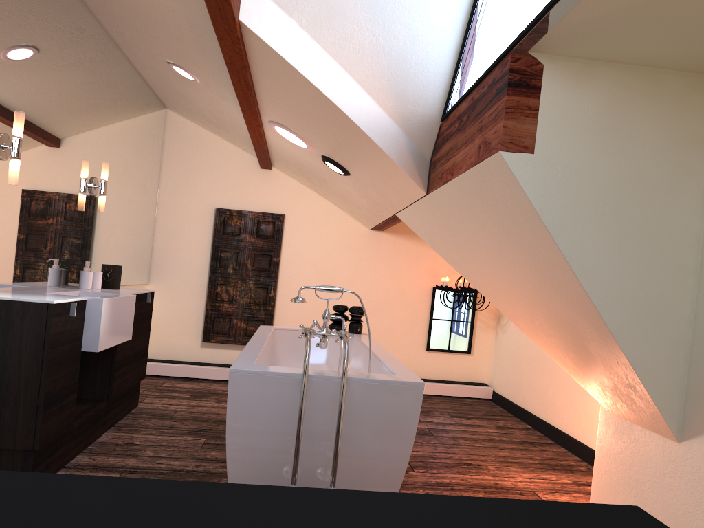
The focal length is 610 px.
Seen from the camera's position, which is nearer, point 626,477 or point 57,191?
point 626,477

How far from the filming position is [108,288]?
3.98 m

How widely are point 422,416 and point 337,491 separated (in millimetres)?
4202

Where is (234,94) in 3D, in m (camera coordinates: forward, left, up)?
(3.85, 0.74, 1.22)

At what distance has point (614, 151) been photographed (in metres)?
2.21

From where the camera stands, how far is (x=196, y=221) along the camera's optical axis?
5.80 meters

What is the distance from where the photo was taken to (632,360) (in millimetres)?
2224

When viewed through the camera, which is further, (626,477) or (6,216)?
(6,216)

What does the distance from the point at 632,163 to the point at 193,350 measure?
4539 mm

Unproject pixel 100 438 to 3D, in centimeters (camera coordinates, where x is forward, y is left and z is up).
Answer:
(356, 147, -88)

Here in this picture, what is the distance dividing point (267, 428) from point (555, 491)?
175 cm

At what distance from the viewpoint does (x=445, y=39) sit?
2891 mm

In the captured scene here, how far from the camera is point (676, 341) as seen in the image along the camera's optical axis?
2237 mm

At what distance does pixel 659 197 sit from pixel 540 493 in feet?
5.84

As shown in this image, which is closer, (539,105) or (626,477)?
(539,105)

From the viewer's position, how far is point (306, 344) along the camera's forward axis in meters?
2.47

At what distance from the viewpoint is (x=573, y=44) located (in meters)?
2.09

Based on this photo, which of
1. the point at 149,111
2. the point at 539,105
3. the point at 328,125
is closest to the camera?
the point at 539,105

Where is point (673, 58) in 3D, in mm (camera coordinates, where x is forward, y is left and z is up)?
(2123, -1120, 803)

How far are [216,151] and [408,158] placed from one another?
122 inches

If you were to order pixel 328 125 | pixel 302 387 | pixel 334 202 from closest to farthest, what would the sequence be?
pixel 302 387 → pixel 328 125 → pixel 334 202

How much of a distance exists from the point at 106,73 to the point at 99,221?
97 centimetres

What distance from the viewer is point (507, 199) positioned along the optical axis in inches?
92.6
